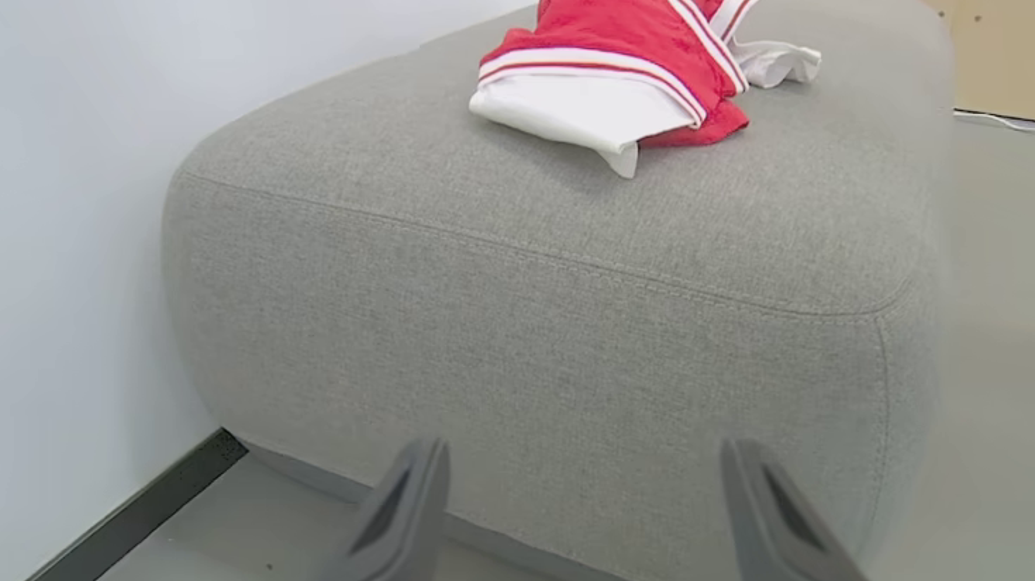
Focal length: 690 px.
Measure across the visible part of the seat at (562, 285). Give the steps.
Real span ≈ 53.5 cm
Opposite edges: (160, 264), (946, 306)
Apparent span = √((946 - 160)² + (306 - 264)²) = 787 px
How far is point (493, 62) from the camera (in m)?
0.436
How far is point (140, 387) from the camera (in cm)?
57.6
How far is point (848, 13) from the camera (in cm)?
79.8
